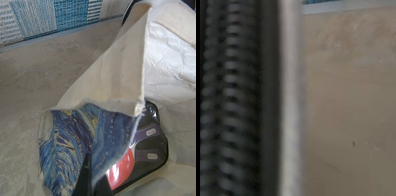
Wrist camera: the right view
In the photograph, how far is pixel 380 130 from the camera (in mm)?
274

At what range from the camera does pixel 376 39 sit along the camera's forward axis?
319 mm

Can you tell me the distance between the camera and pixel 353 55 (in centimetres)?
31.7

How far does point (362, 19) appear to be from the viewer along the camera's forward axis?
0.336m

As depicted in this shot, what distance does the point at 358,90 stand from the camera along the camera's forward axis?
0.296m

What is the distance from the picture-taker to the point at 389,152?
26.5 centimetres
